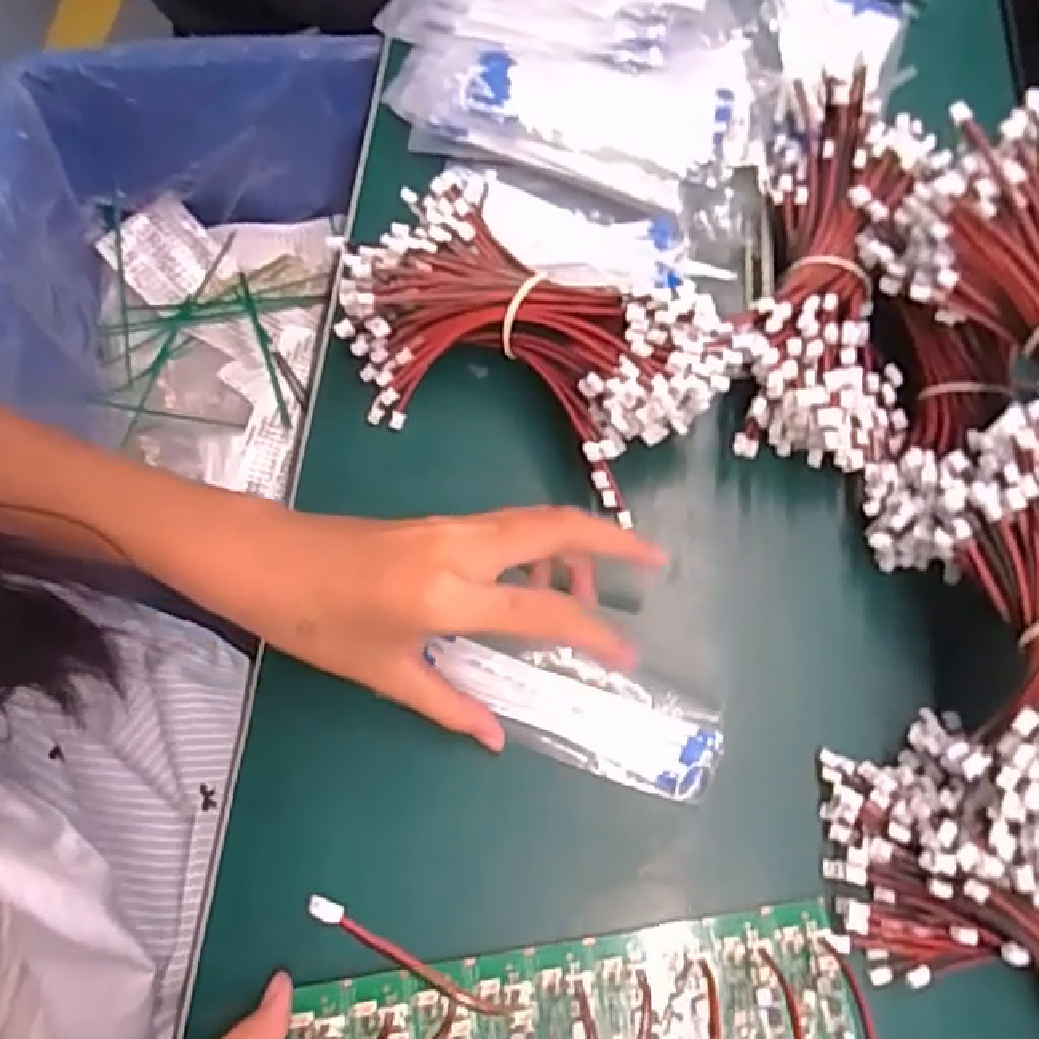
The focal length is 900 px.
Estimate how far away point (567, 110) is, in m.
0.46
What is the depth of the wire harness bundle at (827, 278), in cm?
40.1
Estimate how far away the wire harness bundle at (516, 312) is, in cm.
38.6
